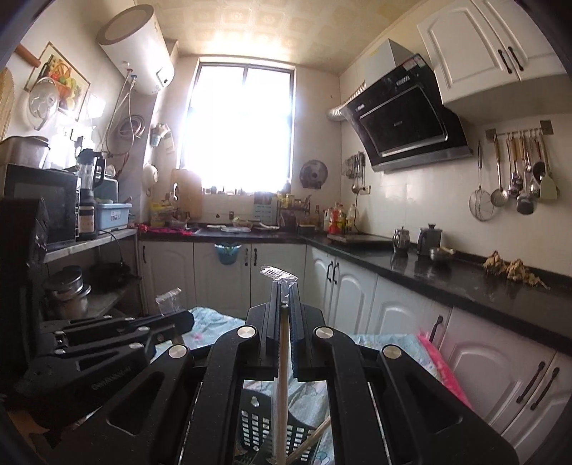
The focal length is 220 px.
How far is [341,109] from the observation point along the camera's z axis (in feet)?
4.795

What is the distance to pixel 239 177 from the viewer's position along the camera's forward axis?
2.041m

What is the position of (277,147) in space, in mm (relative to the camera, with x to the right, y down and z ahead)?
(-72, -886, 2110)

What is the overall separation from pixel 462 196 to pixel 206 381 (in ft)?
4.296

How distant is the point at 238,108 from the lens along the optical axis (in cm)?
199.6

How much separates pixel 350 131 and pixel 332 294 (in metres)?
1.667

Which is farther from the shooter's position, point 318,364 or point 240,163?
point 240,163

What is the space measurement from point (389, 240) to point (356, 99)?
3.245 ft

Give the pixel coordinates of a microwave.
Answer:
(58, 201)

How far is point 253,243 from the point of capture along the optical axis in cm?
152.8

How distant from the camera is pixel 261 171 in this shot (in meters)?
2.085

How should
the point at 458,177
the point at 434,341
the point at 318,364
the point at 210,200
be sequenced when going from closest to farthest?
the point at 318,364, the point at 434,341, the point at 458,177, the point at 210,200

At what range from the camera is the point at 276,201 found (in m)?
2.082

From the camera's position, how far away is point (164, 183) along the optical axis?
1.784 meters

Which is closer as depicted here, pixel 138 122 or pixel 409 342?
pixel 409 342

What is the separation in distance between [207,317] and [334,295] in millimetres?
795

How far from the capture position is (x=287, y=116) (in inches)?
83.40

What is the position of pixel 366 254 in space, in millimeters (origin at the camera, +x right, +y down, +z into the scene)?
(406, 95, 1030)
